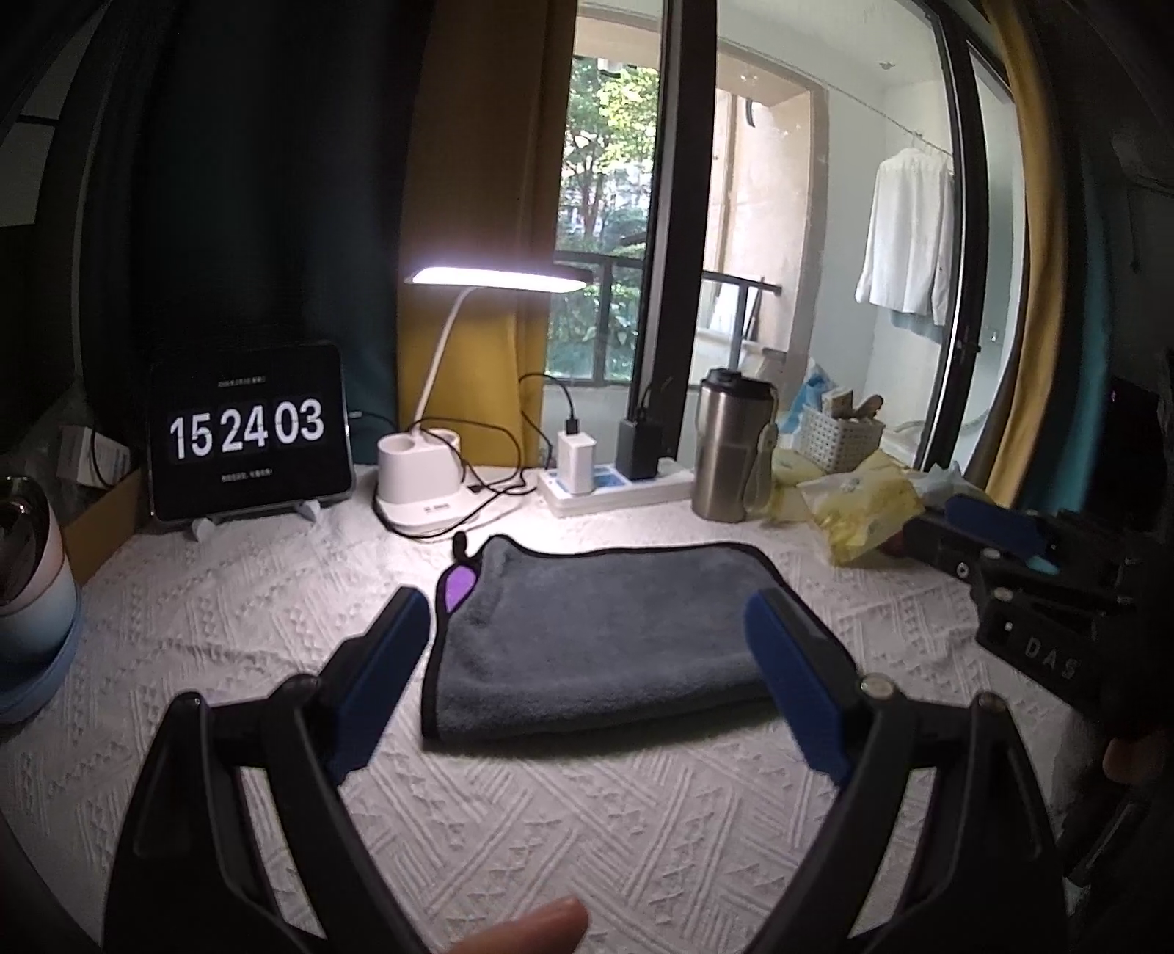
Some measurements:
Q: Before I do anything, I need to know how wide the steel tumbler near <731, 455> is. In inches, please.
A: Maybe 3 in.
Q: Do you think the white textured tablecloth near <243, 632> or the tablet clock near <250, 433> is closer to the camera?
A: That's the white textured tablecloth.
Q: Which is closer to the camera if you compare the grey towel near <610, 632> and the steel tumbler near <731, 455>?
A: Closer: the grey towel
